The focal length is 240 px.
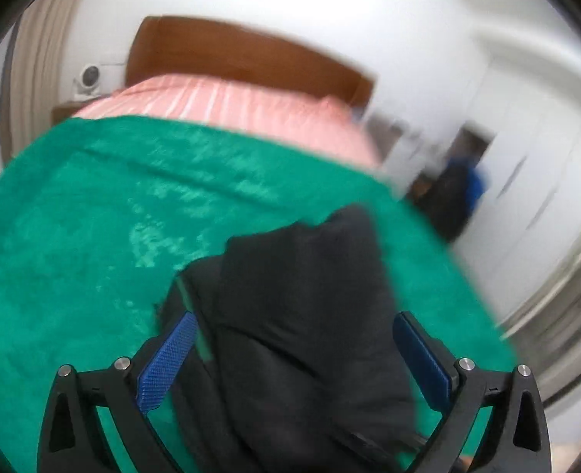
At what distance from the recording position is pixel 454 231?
2073 mm

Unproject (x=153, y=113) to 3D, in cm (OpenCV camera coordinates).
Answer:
(-66.6, -60.3, 90.6)

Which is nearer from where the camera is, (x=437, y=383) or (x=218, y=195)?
(x=437, y=383)

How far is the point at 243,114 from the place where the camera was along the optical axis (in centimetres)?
125.2

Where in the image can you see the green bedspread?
(83, 228)

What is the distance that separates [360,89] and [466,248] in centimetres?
217.6

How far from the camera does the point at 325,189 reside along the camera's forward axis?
88.9 centimetres

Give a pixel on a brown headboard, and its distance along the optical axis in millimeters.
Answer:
(249, 54), 1432 millimeters

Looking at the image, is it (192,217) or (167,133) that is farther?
(167,133)

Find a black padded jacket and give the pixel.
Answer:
(307, 321)

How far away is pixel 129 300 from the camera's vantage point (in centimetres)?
29.9

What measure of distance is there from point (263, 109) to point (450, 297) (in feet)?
4.706

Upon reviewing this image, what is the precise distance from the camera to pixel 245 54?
142.6cm

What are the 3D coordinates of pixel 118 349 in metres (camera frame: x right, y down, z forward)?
(-0.239, 0.152, 0.238)

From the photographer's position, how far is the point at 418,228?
997mm

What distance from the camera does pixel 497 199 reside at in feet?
6.534

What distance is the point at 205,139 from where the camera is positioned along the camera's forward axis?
33.57 inches

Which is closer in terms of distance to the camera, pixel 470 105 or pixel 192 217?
pixel 192 217

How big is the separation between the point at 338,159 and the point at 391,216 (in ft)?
1.779

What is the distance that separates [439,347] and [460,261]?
309.9 cm

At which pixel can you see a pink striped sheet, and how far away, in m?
[234,108], 1.249 m
